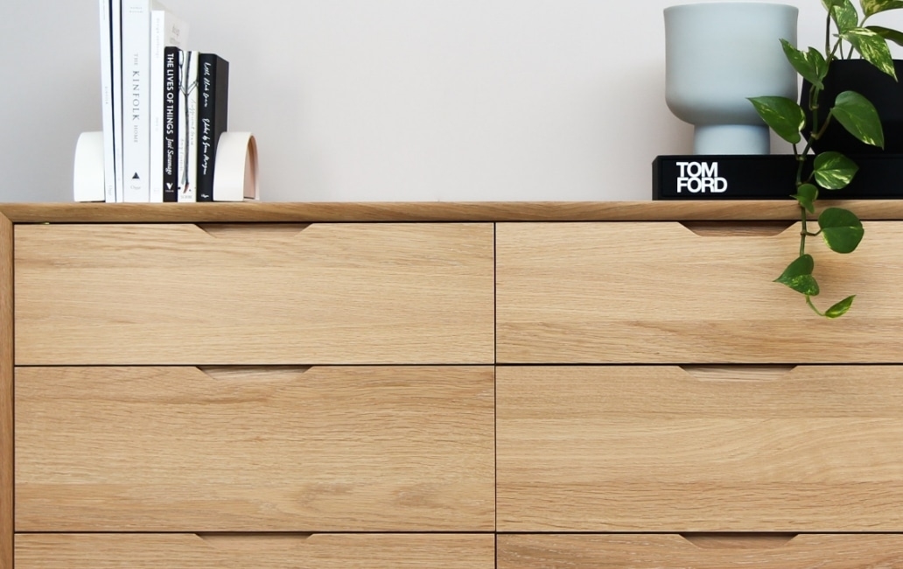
Before I go further, how long is the drawer front at pixel (254, 295) (m)? A rough figure will do.

That's around 0.7 m.

Can you tell how far the recessed drawer pull at pixel (738, 372) is from the camera (m)? A rough figure will do.

Roughly 1.8 m.

Find the distance between the recessed drawer pull at pixel (738, 372) and the drawer front at pixel (254, 295). (Unit: m) A rough figure will do.

About 0.7 m, straight-line.

Tell me the distance from the viewpoint to the black book at pixel (170, 123). (Unit: m) A rough figure will do.

Roughly 1.9 m from the viewpoint.

Which of these two is the bigger thing: the drawer handle cutout at pixel (252, 539), the black book at pixel (170, 123)?

the black book

